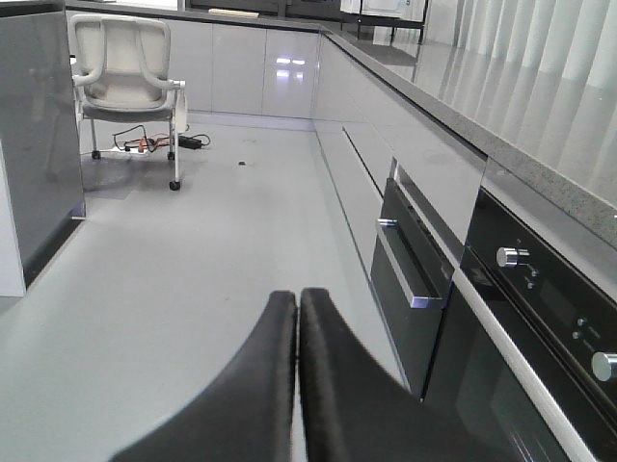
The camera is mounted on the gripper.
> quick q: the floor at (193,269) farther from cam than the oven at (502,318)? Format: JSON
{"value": true}
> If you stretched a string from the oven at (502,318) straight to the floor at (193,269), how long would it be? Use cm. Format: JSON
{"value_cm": 134}
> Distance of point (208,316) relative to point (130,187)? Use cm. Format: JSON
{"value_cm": 123}
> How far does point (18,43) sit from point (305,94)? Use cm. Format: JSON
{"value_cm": 250}
